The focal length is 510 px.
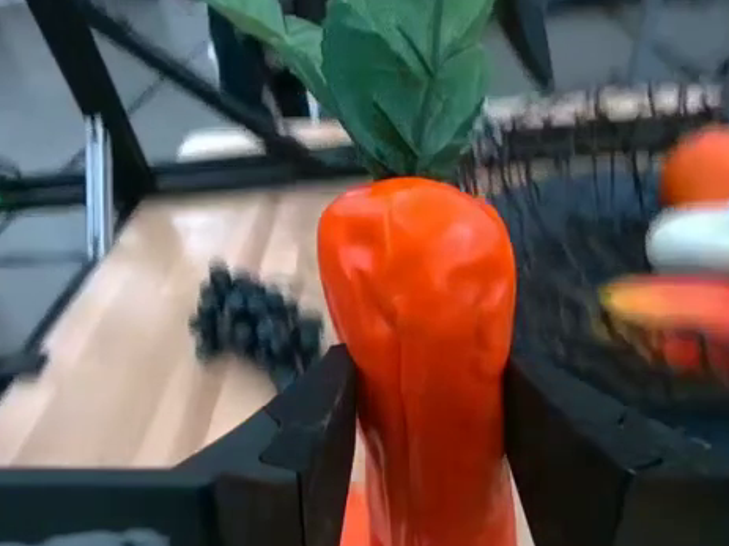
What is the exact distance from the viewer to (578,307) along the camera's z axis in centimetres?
25.8

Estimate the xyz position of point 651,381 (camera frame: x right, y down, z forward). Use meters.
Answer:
(0.160, 0.061, 0.279)

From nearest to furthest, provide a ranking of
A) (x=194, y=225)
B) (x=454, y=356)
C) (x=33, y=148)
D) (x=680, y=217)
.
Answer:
(x=454, y=356), (x=680, y=217), (x=194, y=225), (x=33, y=148)

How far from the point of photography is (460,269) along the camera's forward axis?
3.66 inches

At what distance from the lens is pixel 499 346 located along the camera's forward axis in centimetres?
9.8

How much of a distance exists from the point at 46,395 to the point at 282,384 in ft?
0.649

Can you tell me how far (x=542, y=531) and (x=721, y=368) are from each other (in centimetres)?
21.1

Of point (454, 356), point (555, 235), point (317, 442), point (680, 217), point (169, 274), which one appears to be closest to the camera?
point (317, 442)

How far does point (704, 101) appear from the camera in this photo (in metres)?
0.583

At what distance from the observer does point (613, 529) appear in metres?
0.060

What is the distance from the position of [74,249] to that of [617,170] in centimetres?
63.8

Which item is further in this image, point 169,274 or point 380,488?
point 169,274

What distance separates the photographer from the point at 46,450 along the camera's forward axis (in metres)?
0.359

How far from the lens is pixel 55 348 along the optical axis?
1.446ft

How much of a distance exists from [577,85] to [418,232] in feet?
9.702

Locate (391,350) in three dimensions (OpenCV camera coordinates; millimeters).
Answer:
(5, 15, 96)

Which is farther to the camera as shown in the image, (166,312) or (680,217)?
(166,312)

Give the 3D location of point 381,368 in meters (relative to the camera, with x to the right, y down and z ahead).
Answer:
(0.003, 0.018, 0.097)

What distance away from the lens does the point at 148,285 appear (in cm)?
49.3

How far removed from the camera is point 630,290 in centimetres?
31.7

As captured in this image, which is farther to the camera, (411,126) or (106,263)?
(106,263)

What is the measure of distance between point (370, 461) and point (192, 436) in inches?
11.07

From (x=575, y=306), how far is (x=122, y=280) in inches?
16.82
